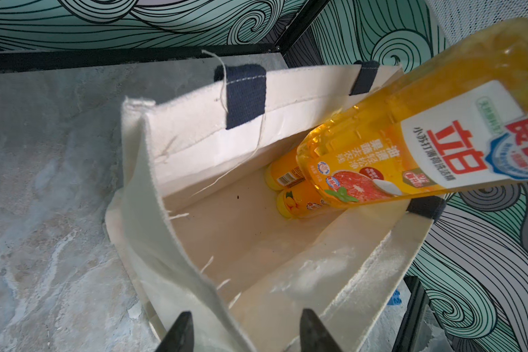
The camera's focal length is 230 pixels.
Input: What's the straight-line gap from fingertip to the shopping bag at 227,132?
Options: 21 cm | 10 cm
Output: 10 cm
Input: How far must the end effector move forward until its tips are level with the bottle at 472,121?
Options: 8 cm | 25 cm | 14 cm
Output: 8 cm
Input: am i left of the bottle at 472,121
Options: Yes | No
Output: Yes
Input: Based on the hand-eye camera, up or down to aim at the bottle at 472,121?
Options: up | down
Output: up
